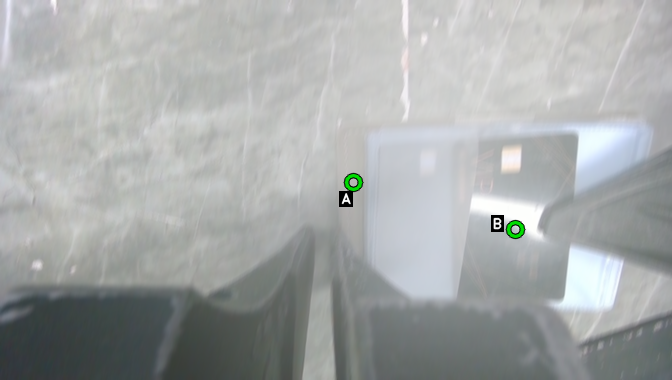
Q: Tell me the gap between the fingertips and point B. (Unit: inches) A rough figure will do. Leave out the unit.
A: 4
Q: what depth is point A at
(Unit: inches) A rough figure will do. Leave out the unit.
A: 6
